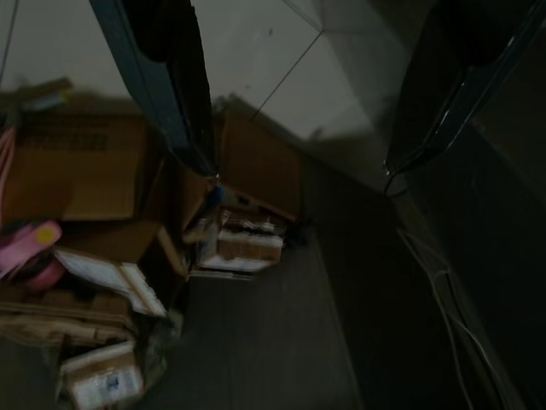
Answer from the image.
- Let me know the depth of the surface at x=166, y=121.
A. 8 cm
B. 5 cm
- A
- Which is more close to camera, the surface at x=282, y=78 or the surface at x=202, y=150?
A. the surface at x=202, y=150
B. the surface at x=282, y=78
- A
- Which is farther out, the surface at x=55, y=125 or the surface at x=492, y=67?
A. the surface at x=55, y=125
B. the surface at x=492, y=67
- A
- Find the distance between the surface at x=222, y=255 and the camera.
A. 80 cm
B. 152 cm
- A
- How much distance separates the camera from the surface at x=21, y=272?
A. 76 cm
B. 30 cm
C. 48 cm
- A
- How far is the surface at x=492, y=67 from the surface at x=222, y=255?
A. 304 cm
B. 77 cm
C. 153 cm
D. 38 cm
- B
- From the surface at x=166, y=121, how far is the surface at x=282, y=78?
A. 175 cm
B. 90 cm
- B
